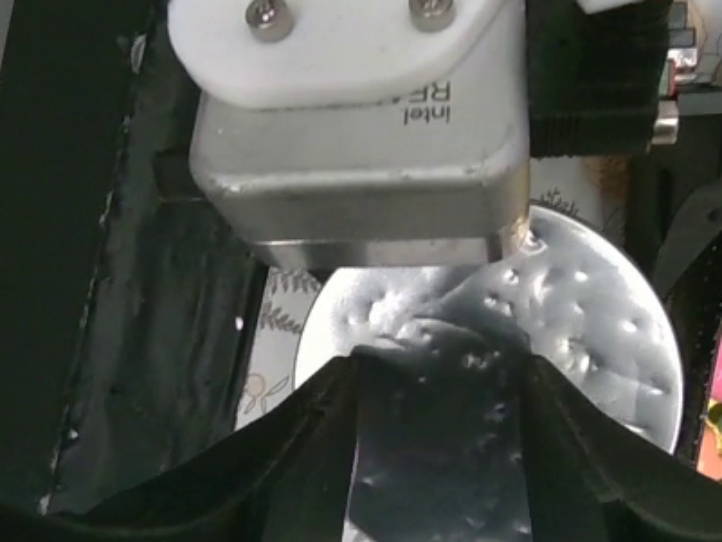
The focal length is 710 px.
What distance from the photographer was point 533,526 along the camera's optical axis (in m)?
0.125

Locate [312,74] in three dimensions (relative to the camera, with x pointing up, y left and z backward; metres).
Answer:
(0.023, 0.005, -0.083)

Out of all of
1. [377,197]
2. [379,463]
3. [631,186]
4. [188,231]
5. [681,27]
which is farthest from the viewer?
[188,231]

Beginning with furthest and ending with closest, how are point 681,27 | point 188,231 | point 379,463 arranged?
1. point 188,231
2. point 379,463
3. point 681,27

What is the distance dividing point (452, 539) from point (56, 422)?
0.645 ft

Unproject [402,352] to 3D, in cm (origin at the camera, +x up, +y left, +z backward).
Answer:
(-1.8, -0.9, -15.4)

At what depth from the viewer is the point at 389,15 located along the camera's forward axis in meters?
0.083

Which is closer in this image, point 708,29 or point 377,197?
point 377,197

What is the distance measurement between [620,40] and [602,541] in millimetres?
57

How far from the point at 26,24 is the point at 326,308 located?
0.207 metres

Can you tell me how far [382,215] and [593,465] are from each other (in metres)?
0.041

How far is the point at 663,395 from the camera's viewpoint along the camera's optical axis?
140 millimetres

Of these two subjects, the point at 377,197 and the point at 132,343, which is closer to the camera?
the point at 377,197

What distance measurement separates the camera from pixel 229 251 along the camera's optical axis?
10.79 inches

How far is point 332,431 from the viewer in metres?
0.117

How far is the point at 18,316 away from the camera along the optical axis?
294 millimetres

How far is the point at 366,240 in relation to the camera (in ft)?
0.297

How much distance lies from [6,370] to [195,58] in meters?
0.248

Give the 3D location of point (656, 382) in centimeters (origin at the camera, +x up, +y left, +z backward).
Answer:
(-2.3, -6.1, -14.0)

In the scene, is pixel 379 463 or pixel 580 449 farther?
pixel 379 463

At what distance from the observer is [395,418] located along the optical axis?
0.155 m

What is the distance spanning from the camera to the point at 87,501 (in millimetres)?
292

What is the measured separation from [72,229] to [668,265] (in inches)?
8.66
